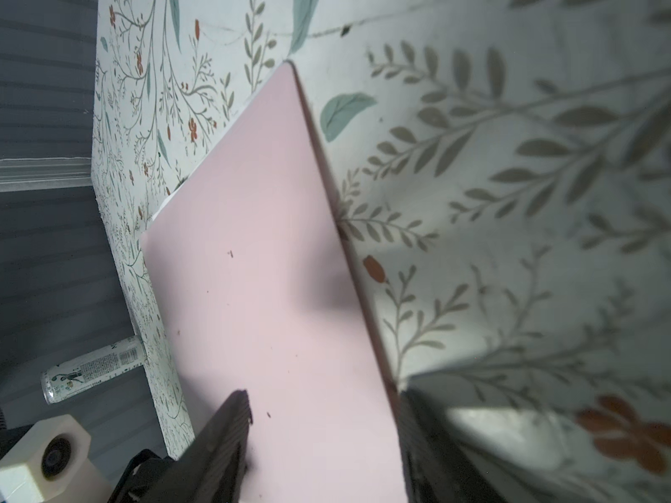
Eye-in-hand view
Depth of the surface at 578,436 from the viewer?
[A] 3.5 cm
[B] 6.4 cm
B
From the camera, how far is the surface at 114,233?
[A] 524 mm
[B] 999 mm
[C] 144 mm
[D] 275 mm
A
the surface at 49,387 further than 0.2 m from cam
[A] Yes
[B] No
A
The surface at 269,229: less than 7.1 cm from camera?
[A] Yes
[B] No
B
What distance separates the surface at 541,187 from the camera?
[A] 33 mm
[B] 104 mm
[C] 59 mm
C
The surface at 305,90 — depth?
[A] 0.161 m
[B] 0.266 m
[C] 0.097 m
C
